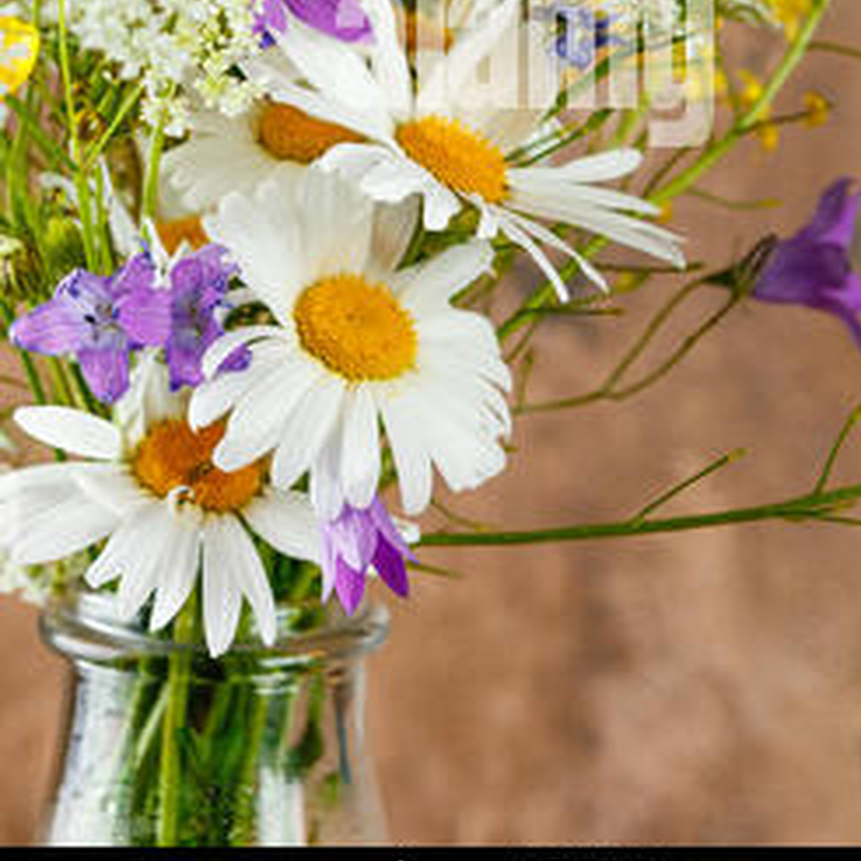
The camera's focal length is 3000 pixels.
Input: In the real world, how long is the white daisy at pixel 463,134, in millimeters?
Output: Probably 65 mm.
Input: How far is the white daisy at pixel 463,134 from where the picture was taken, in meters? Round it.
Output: Roughly 0.44 m.
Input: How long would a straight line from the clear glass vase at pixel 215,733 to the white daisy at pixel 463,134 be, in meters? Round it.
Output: Somewhere around 0.10 m.
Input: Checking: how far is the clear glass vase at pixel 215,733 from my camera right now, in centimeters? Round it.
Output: Estimated at 46 cm.
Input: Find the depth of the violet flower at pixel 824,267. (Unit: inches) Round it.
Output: Close to 19 in.
